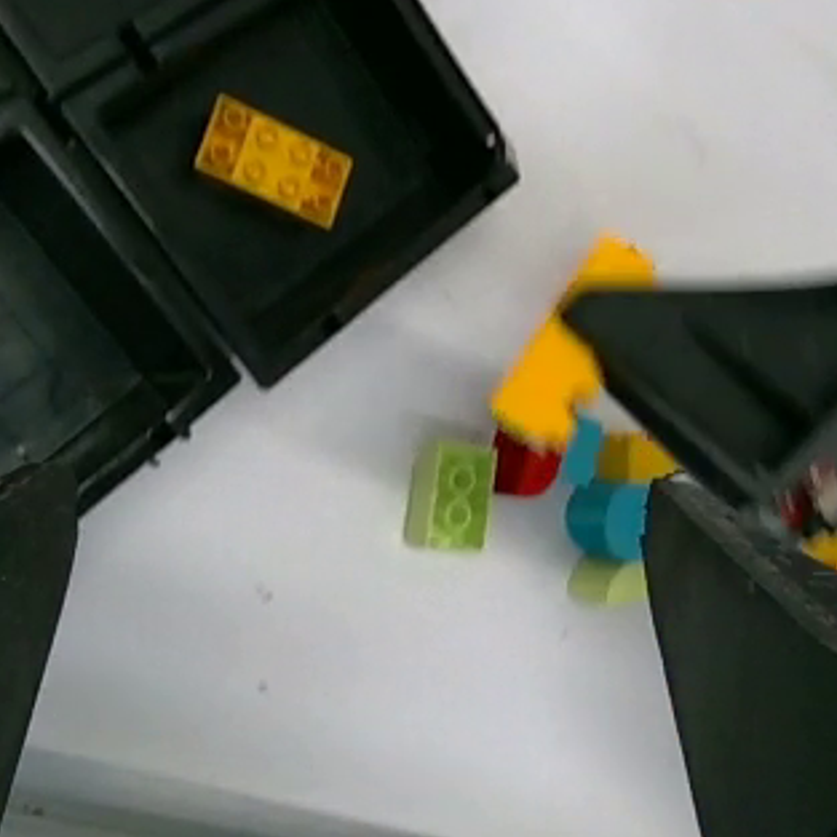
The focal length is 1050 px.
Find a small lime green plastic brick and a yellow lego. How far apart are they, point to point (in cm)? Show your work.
Small lime green plastic brick: pixel (453, 471), depth ≈ 47.3 cm
Yellow lego: pixel (255, 153), depth ≈ 43.0 cm
Difference across the image ≈ 15.8 cm
Depth difference = 47.3 - 43.0 = 4.3 cm
Straight-line distance = √(difference across the image² + depth difference²) = √(15.8² + 4.3²) = 16.4 cm
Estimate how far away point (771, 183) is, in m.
0.605
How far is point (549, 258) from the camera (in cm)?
52.7
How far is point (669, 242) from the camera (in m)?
0.565
